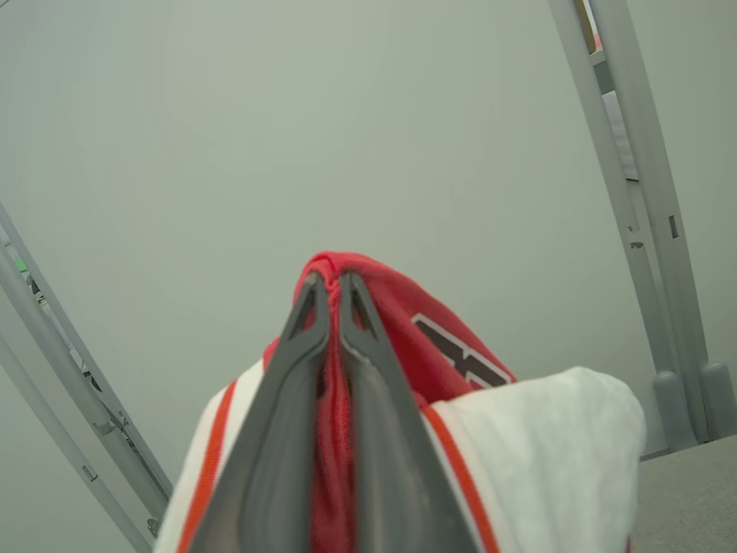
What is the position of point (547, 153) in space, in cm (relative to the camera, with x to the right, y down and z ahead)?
(25.9, -17.9, 57.3)

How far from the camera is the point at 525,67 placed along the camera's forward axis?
540mm

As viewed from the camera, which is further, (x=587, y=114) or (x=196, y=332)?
(x=196, y=332)

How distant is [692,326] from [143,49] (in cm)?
97.4

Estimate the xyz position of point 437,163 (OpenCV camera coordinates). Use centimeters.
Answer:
(10.3, -17.3, 58.5)

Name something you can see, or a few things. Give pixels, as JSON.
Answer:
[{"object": "red garment", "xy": [401, 303]}]

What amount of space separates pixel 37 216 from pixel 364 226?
2.104 ft

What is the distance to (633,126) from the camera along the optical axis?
0.554 metres

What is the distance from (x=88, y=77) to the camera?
0.565 metres

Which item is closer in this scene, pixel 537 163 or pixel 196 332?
pixel 537 163

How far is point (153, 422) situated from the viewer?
76.7 cm

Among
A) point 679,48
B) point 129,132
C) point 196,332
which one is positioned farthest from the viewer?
point 196,332

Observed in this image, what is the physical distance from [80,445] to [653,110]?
1.100m

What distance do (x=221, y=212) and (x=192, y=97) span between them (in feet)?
0.628

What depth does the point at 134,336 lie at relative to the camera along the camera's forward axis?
708 mm

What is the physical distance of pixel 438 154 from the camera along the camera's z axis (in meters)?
0.581

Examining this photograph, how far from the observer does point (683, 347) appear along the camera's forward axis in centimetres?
64.4

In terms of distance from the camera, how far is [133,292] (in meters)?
0.679
